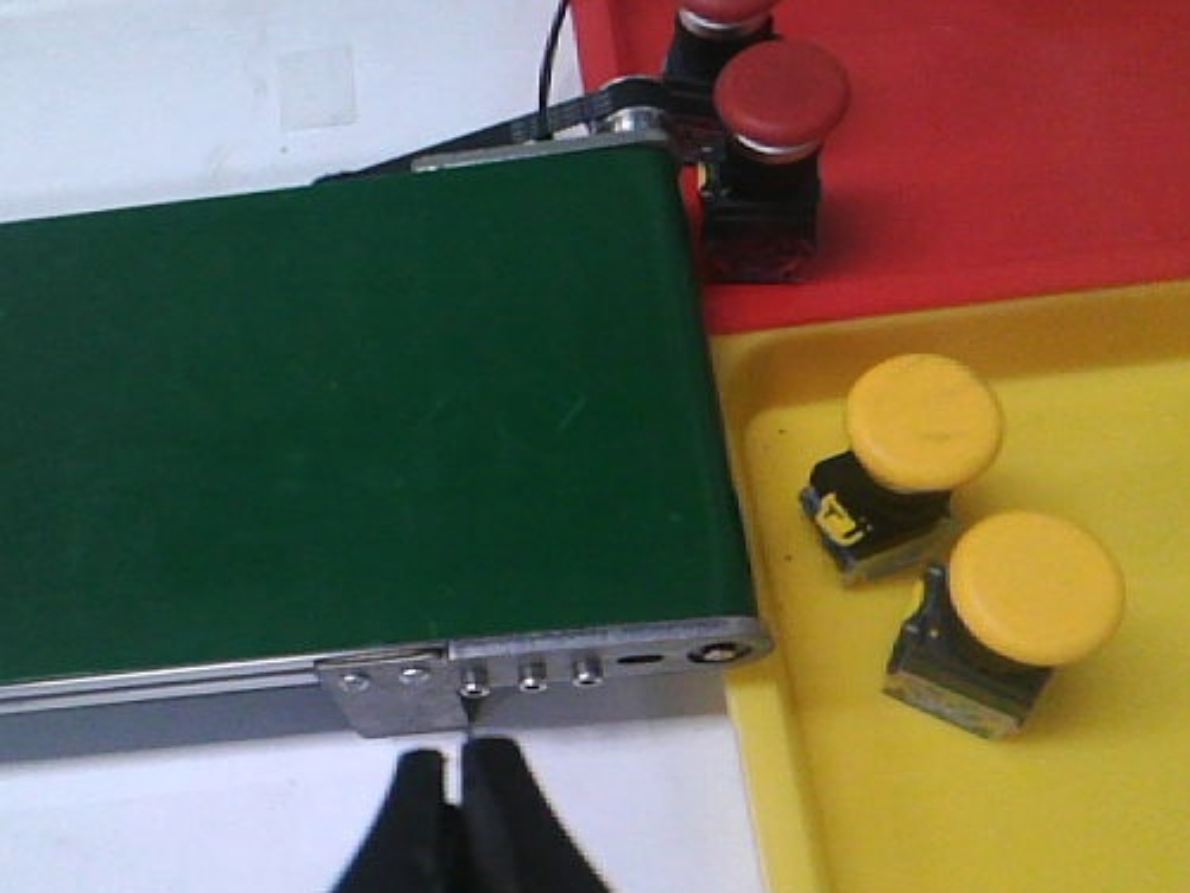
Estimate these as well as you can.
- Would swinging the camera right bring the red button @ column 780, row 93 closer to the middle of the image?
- yes
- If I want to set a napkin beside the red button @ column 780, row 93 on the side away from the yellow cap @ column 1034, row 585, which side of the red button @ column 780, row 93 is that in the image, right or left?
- left
